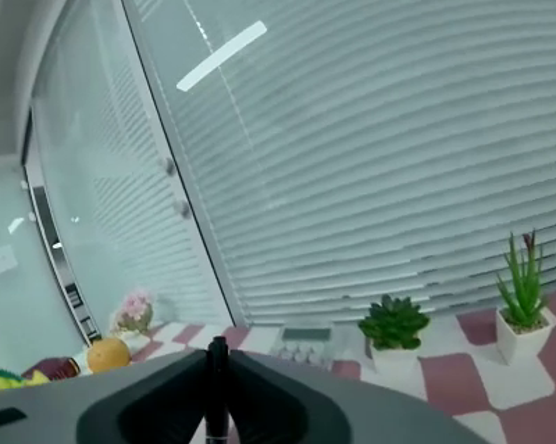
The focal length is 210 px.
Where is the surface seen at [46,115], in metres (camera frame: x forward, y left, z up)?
(0.657, 1.187, 0.658)

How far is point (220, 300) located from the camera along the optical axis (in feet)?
1.364

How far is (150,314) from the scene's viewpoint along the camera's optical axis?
0.465 meters

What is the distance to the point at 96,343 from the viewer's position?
0.289 metres

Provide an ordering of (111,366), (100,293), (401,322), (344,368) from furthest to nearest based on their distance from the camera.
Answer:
(100,293)
(111,366)
(344,368)
(401,322)

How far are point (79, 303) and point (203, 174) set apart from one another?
6.892 feet

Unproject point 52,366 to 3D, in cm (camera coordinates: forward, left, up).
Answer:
(22.8, 50.0, -33.0)

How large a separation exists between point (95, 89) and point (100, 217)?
45.8 centimetres

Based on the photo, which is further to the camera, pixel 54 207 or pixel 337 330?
pixel 54 207

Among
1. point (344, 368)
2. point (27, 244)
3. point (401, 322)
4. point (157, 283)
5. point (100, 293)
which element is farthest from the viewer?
point (27, 244)

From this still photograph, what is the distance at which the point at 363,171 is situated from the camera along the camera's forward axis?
1.027 feet

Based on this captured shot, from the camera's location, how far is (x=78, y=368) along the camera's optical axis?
0.276 m

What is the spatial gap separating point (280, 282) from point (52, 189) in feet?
4.297

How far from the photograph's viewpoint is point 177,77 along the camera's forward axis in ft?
1.262

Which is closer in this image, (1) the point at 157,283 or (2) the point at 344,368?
(2) the point at 344,368

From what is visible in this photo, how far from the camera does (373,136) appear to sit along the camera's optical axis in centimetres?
29.8

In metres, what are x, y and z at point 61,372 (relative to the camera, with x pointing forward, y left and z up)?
(0.231, 0.464, -0.334)

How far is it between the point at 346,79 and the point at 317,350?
378 mm

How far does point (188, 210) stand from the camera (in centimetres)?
39.9

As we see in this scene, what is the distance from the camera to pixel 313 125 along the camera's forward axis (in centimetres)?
32.4

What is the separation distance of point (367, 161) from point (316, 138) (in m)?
0.083

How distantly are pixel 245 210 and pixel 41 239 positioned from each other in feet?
6.989

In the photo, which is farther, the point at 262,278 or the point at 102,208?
the point at 102,208
